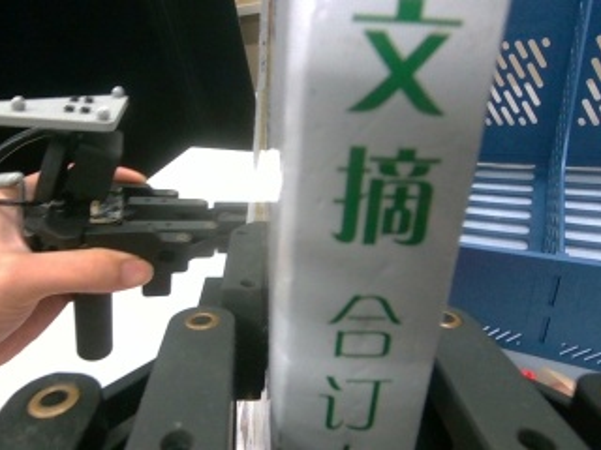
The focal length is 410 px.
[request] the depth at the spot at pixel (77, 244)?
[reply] Approximately 0.190m
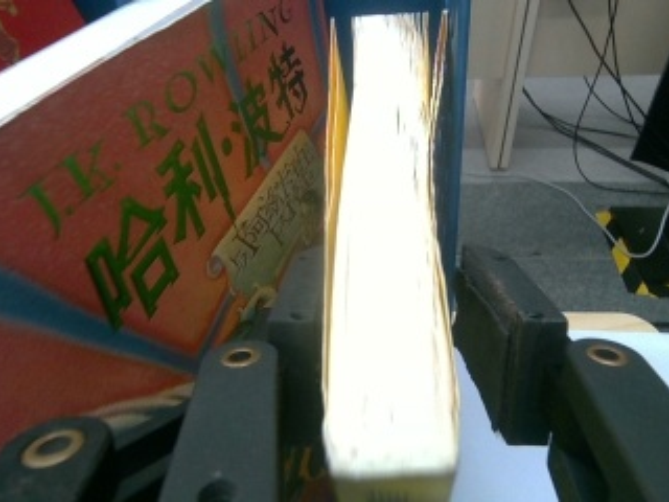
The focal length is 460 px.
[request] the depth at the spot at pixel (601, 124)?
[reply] Approximately 1.699m
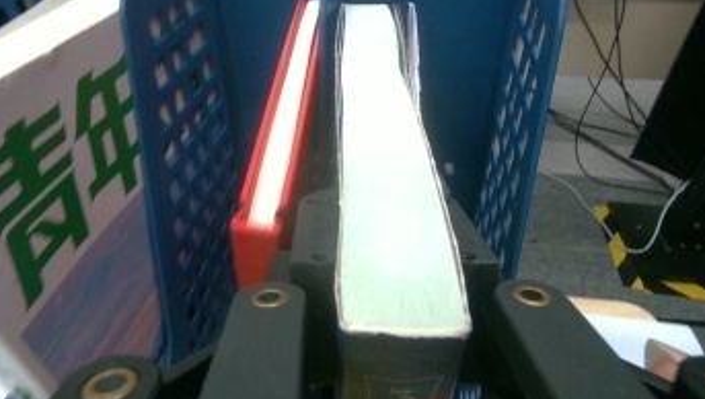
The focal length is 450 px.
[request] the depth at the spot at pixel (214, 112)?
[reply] Approximately 0.262m
